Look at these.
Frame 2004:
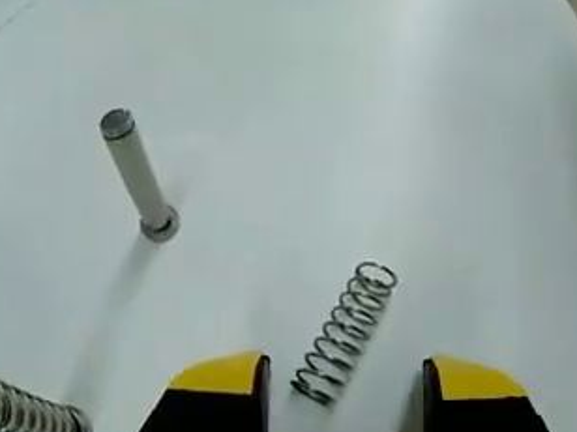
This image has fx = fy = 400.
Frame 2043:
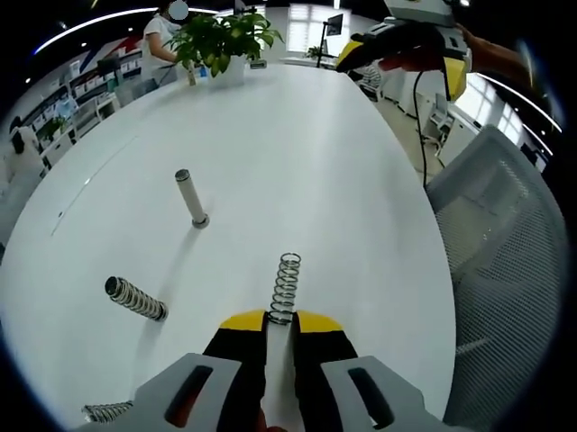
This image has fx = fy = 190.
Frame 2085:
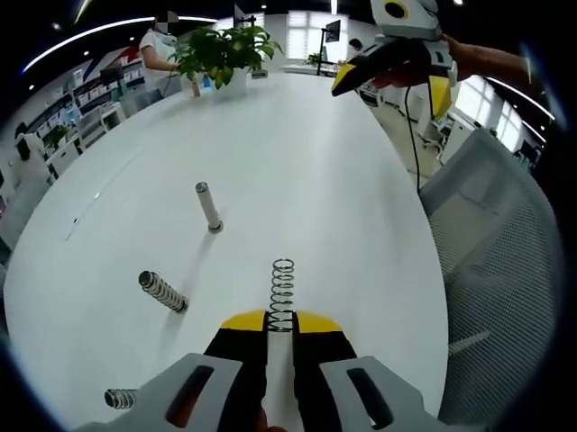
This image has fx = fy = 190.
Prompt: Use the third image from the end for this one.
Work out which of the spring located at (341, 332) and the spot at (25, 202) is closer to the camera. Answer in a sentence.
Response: Between the spot at (25, 202) and the spring located at (341, 332), the nearer to the camera turns out to be the spring located at (341, 332).

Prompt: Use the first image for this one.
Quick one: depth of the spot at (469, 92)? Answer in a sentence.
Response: The camera is separated from the spot at (469, 92) by 208 millimetres.

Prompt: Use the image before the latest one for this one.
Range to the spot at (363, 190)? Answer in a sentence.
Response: In camera coordinates, the spot at (363, 190) has a depth of 205 millimetres.

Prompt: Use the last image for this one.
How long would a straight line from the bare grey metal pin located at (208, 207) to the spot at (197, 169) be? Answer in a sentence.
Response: The distance separating the bare grey metal pin located at (208, 207) and the spot at (197, 169) is roughly 136 millimetres.

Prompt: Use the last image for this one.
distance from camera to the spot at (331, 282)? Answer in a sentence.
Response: As far as I can tell, the spot at (331, 282) is 159 millimetres from the camera.

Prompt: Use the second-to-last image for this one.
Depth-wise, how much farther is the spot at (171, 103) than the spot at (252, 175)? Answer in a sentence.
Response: With the spot at (252, 175) set to zero depth, the spot at (171, 103) sits at 227 millimetres.

